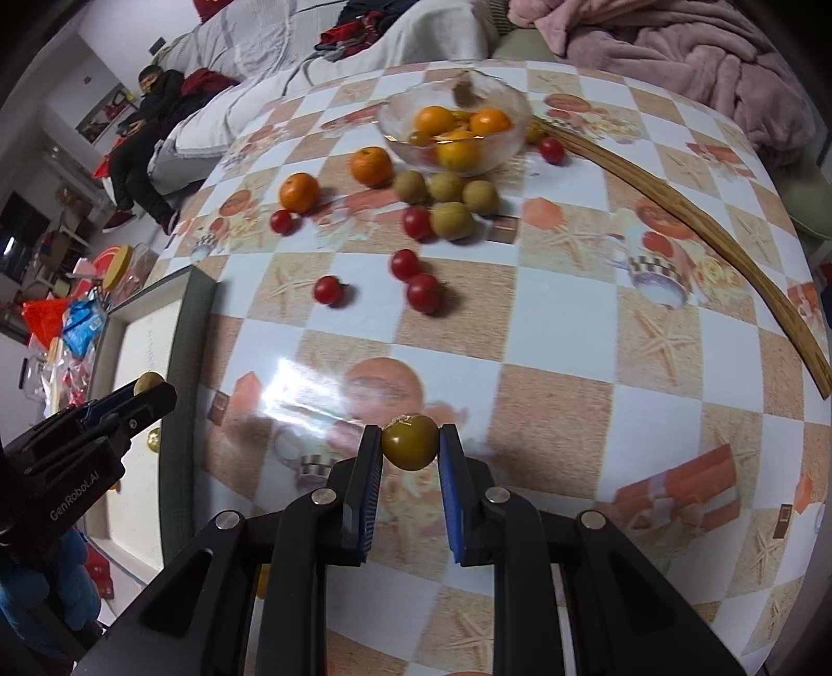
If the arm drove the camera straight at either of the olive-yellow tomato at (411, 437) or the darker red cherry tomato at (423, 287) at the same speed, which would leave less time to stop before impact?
The olive-yellow tomato
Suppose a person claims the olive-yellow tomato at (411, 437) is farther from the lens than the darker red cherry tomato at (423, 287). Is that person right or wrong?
Wrong
